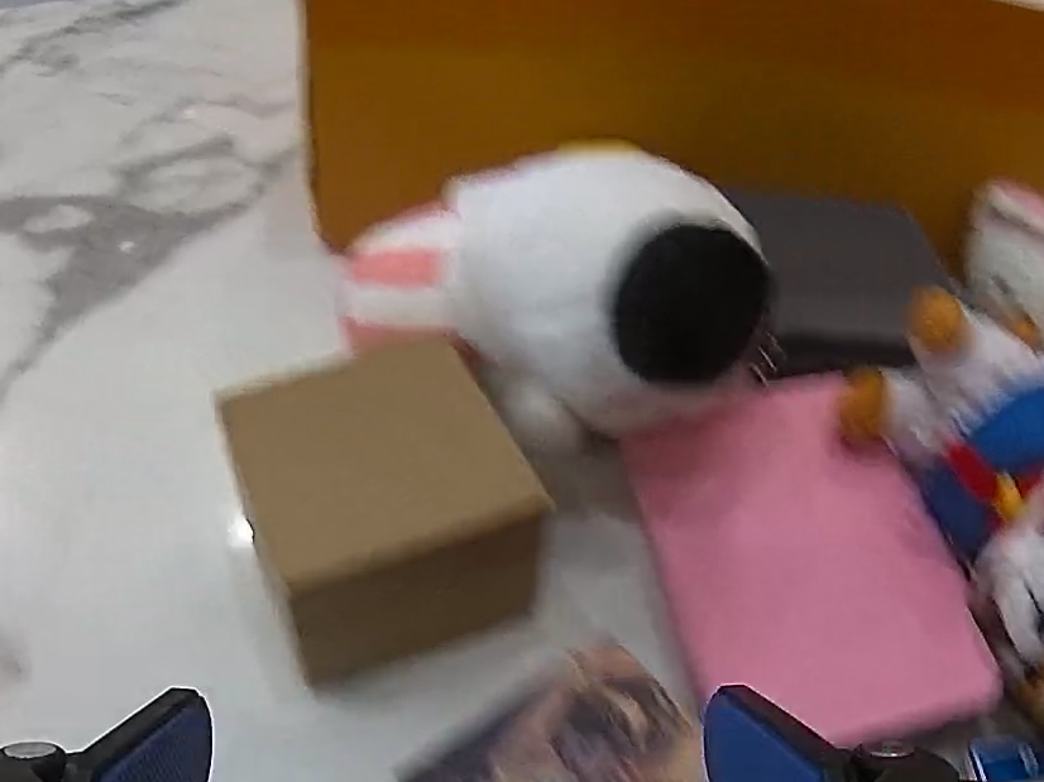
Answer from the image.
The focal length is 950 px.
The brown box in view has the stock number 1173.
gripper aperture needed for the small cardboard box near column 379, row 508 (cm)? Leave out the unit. 6.0
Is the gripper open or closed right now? It is open.
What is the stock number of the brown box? 1173
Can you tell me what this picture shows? A slightly blurry view from above a gripper shows a brown box, a pink flat item, plush toys and other things on a white marbled surface in front of an orange-brown panel.
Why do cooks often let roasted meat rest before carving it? Resting helps the meat hold on to its juices when it is cut.
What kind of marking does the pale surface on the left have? It has grey, marble-like veins running across a white background.
